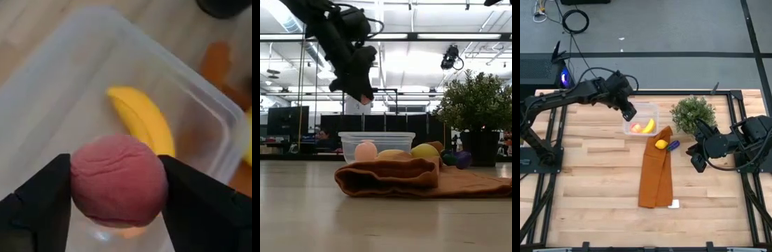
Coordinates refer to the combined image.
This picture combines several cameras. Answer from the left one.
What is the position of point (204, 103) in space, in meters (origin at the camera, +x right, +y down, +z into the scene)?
(0.063, -0.018, 0.254)

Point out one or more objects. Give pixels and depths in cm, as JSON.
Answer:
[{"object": "yellow banana", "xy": [142, 120], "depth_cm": 25.9}, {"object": "round red fruit", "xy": [119, 180], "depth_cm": 8.7}]

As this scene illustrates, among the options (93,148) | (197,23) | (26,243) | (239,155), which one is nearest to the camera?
(26,243)

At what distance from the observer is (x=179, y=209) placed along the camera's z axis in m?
0.089

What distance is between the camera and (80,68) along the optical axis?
0.283 meters

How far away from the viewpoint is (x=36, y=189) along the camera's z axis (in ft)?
0.246

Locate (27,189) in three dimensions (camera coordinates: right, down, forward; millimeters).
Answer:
(-25, 16, 75)

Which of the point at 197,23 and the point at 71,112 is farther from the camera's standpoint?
the point at 197,23

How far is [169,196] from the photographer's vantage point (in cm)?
9.5

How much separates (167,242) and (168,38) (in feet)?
0.657

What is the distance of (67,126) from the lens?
0.268 m

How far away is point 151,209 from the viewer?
0.293 ft

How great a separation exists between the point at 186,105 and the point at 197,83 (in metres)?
0.065

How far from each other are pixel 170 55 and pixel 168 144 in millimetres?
74

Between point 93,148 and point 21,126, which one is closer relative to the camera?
point 93,148

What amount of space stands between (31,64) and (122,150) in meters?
0.212

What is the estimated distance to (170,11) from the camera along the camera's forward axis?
32.9 cm

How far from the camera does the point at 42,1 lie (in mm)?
287
